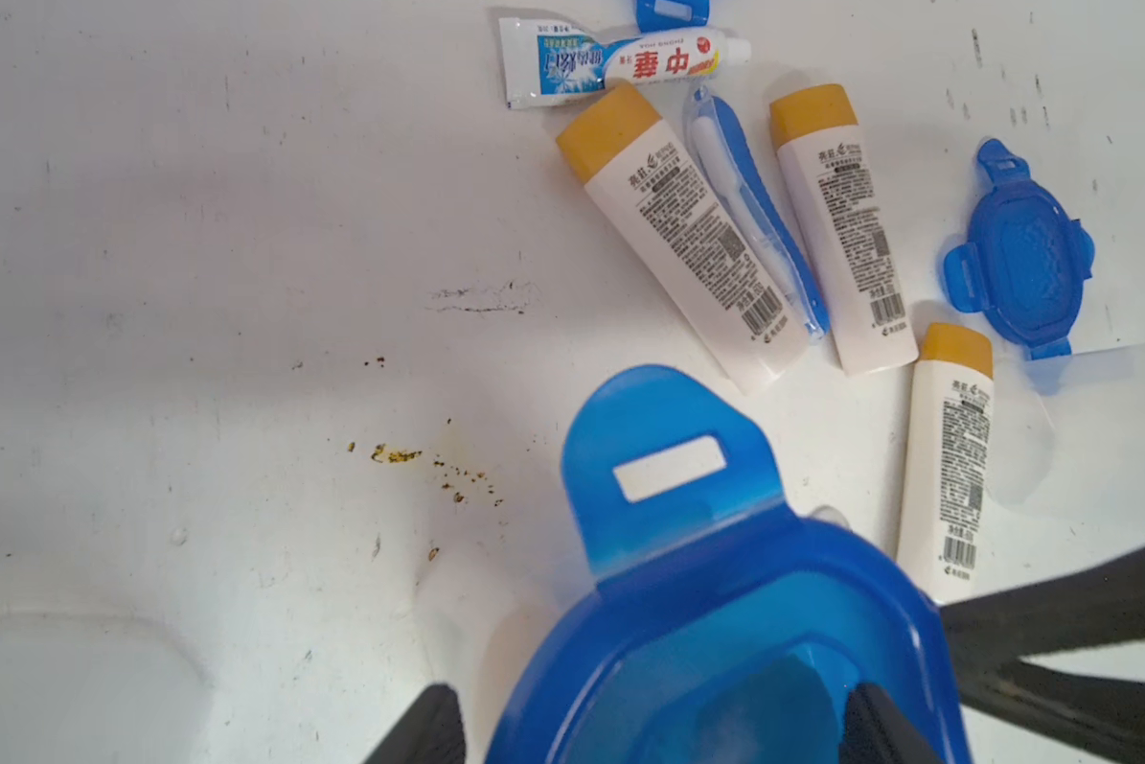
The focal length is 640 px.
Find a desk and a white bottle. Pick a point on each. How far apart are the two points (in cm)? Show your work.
Desk: pixel (44, 222), depth ≈ 17.9 cm
White bottle: pixel (946, 459), depth ≈ 28.6 cm
Difference across the image ≈ 31.4 cm
Depth difference = 28.6 − 17.9 = 10.7 cm
Total distance = √(difference across the image² + depth difference²) = √(31.4² + 10.7²) = 33.2 cm
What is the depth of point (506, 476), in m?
0.224
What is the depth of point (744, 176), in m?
0.269
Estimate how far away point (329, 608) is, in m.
0.197
